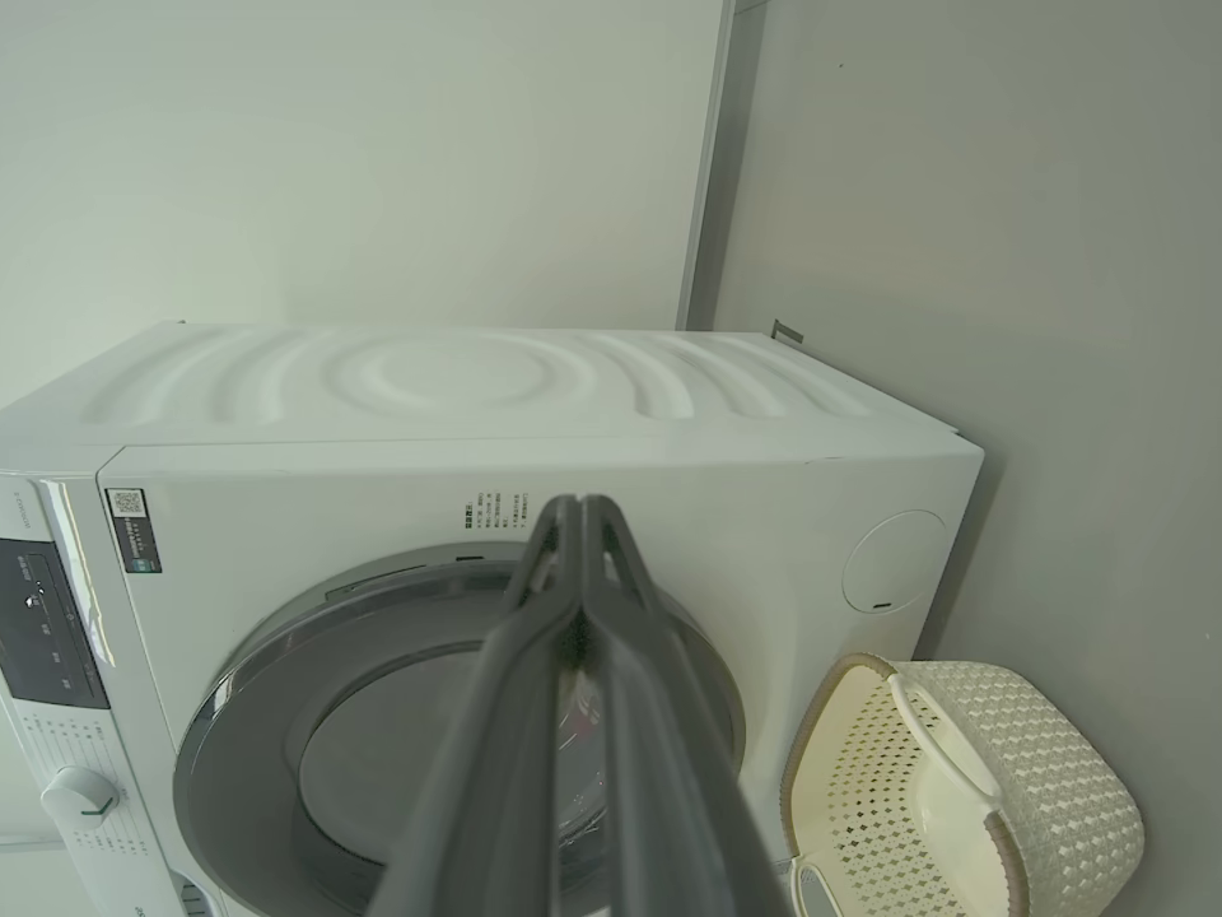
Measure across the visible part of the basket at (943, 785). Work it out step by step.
Actual span ≈ 28.4 cm
Edge pixels: (783, 785), (1122, 785)
Span in the image = 1122 - 783 = 339 px
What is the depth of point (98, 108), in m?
0.81
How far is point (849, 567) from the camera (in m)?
0.55
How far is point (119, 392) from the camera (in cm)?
55.0
